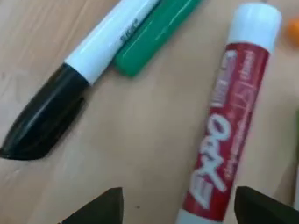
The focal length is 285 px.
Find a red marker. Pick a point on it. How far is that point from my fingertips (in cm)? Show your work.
Where the fingertips would meet: at (182, 201), depth ≈ 11.0 cm
Red marker: at (211, 193), depth ≈ 10.1 cm
Forward = object depth - fingertip depth = 10.1 - 11.0 = -0.9 cm
Right of the fingertips ≈ 1.0 cm
Down from the fingertips ≈ -0.4 cm
Total distance = √(forward² + right² + down²) = √((-0.9)² + 1.0² + (-0.4)²) = 1.4 cm
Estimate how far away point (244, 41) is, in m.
0.105
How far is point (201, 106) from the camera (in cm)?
11.6
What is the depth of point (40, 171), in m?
0.105
